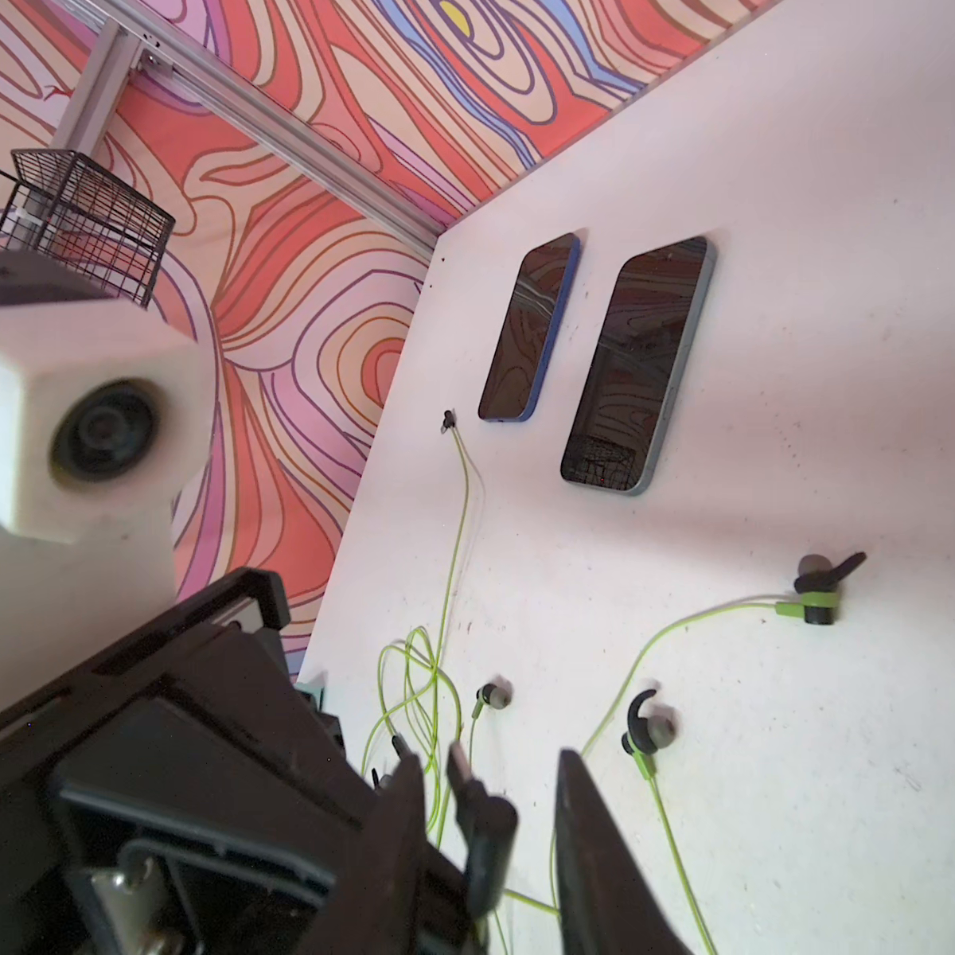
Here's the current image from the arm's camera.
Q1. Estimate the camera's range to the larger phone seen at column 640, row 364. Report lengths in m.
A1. 0.328m

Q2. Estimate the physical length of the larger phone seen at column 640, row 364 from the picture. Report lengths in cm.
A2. 15.1cm

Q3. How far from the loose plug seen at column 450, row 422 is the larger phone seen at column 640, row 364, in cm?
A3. 22.8cm

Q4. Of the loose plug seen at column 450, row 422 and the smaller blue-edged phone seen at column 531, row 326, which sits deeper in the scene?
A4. The loose plug

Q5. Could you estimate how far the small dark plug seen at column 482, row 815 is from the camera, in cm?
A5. 9.3cm

